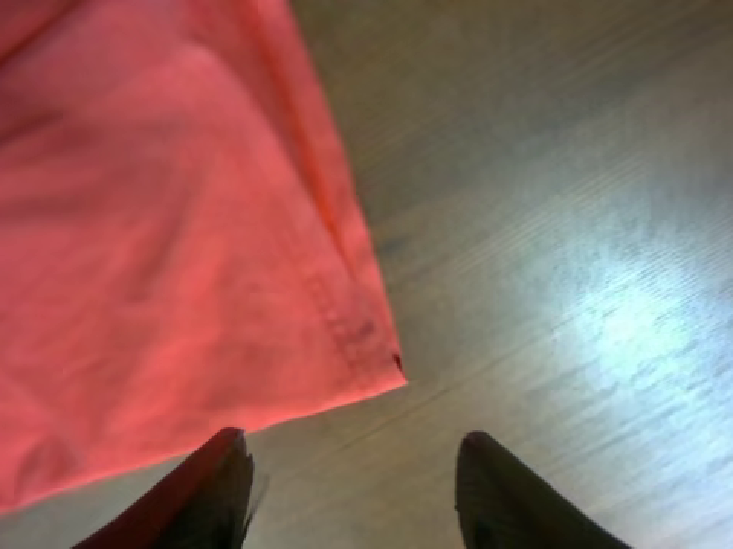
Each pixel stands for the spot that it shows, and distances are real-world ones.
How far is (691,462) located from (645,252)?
0.125 meters

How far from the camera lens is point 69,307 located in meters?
0.210

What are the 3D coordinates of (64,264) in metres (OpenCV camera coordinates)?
(-0.128, -0.004, 0.205)

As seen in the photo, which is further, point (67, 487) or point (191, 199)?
point (67, 487)

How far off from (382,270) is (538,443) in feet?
0.403

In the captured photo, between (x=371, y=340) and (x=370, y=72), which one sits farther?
(x=371, y=340)

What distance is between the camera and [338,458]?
0.247 m

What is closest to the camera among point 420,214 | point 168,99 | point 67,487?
point 168,99

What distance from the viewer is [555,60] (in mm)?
193

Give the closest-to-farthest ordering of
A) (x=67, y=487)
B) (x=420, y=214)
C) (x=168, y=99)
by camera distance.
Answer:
(x=168, y=99), (x=420, y=214), (x=67, y=487)

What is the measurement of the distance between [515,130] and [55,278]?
0.202m

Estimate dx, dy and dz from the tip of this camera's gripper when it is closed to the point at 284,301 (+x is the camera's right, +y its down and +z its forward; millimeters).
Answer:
(-33, -23, 121)

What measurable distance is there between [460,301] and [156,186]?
0.138m

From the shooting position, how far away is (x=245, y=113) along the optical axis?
0.190 metres

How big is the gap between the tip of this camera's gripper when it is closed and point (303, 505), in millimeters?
183

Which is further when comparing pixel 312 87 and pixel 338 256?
pixel 338 256

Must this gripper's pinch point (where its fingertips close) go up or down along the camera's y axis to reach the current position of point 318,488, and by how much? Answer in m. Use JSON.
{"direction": "down", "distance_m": 0.075}

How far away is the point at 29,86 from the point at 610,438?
11.93 inches

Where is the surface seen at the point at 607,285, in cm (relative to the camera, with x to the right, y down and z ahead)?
(10.8, 0.5, 22.6)

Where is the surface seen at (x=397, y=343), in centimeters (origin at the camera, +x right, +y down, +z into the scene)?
(1.4, 3.2, 22.9)

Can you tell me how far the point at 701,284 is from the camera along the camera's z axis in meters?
0.229

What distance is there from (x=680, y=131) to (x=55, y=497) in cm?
33.4

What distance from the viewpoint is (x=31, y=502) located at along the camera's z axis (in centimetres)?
24.1

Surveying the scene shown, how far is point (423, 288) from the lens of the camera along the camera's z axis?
221mm

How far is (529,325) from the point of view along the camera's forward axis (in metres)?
0.230

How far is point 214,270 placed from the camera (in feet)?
0.685

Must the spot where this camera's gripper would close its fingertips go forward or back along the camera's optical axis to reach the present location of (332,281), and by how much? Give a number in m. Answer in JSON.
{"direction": "forward", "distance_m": 0.120}
